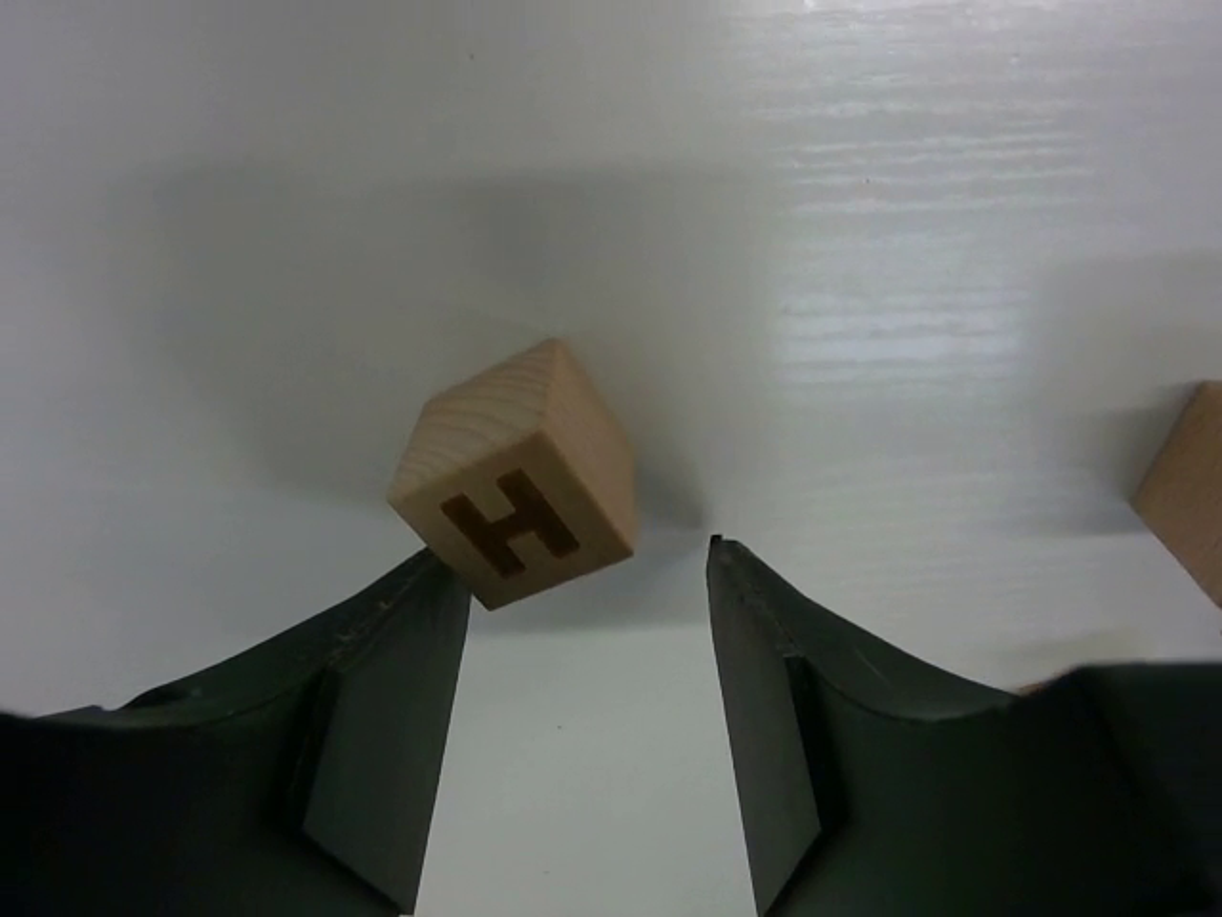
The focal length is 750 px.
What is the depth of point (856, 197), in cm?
11.7
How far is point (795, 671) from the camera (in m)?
0.080
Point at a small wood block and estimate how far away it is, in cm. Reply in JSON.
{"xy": [516, 478], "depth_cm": 11.5}
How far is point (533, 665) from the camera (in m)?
0.183
